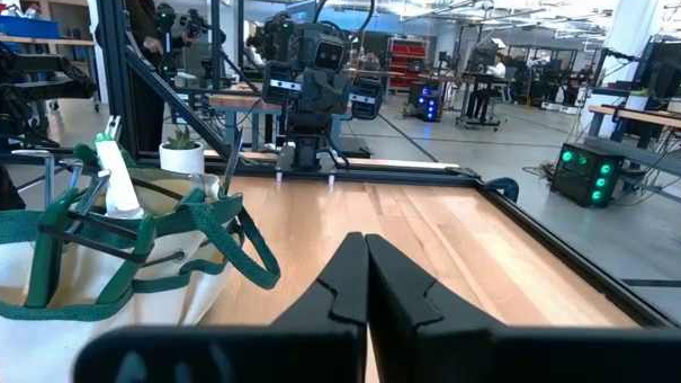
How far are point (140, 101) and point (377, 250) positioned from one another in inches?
30.16

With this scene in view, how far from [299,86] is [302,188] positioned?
213mm

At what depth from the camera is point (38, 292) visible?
0.633ft

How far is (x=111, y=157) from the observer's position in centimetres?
27.5

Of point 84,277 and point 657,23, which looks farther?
point 657,23

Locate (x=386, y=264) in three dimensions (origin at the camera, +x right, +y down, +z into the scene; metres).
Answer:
(0.010, 0.017, 0.084)

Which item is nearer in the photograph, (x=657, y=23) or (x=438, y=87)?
(x=657, y=23)

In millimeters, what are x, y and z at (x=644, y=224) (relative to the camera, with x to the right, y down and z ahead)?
(2345, 256, 2847)

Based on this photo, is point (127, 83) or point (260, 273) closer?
point (260, 273)

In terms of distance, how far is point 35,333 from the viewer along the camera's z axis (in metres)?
0.20

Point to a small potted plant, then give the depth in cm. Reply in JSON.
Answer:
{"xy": [181, 151], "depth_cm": 62.0}

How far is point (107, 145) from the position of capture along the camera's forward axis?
0.28m

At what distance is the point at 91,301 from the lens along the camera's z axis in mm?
214

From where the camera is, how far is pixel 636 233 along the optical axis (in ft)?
8.77

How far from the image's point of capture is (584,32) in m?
4.49

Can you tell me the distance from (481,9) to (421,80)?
1130mm

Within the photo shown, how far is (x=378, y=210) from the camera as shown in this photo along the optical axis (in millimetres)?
634

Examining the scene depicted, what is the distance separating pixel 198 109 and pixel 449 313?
2.16m
